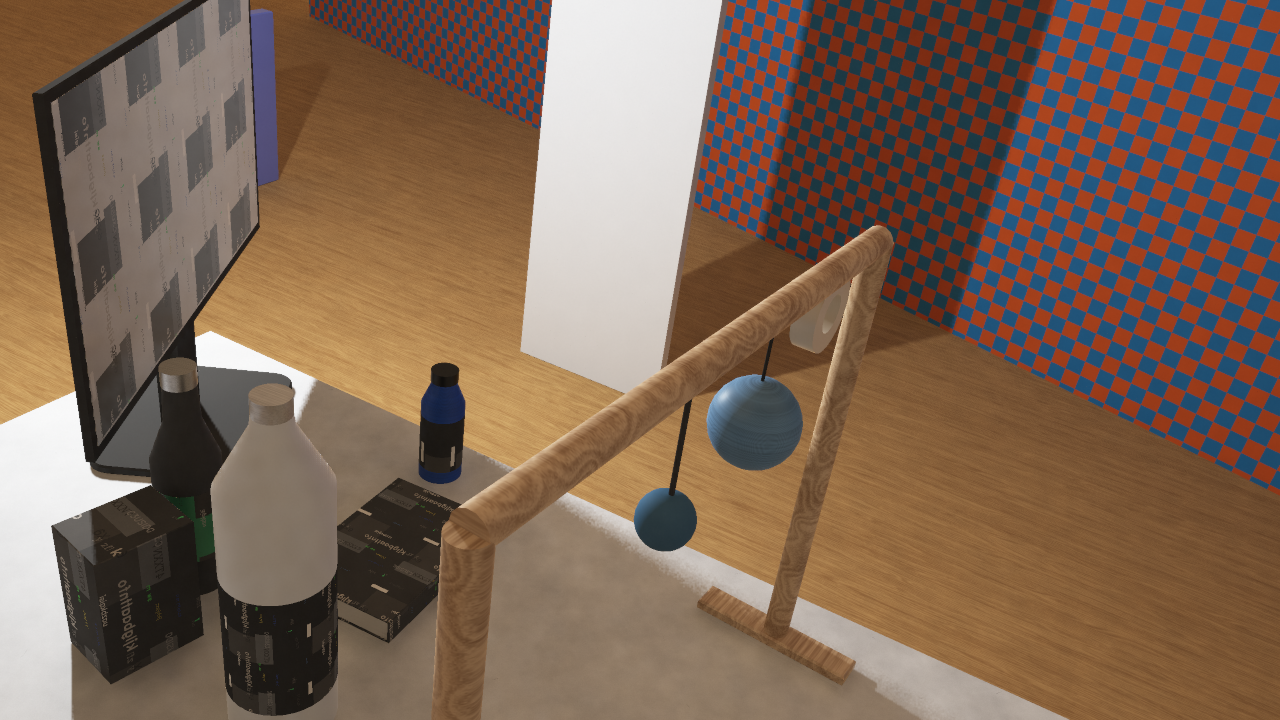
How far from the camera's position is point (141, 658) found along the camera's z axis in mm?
910

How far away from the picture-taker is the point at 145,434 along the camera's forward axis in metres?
1.183

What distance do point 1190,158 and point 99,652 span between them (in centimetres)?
271.4

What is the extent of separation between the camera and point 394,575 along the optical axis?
102.0cm

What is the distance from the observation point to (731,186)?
12.677 feet

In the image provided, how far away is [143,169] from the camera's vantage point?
38.58 inches

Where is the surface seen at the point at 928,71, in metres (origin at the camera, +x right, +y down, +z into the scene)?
(0.859, -0.859, 3.187)

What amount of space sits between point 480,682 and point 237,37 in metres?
0.963

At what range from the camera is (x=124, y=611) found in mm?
875

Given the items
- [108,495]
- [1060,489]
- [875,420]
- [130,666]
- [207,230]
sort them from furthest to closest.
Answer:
1. [875,420]
2. [1060,489]
3. [207,230]
4. [108,495]
5. [130,666]

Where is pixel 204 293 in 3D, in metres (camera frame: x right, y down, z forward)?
(-0.486, -0.074, 1.193)

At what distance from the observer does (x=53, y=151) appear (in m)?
0.802

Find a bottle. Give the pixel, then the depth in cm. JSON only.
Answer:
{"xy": [277, 567], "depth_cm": 77.0}

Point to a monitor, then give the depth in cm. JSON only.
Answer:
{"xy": [151, 218], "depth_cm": 101.2}

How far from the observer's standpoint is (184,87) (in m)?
1.065

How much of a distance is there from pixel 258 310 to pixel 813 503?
2294 mm

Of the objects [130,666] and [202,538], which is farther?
[202,538]

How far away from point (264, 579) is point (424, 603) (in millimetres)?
265

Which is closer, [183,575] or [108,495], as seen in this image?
[183,575]
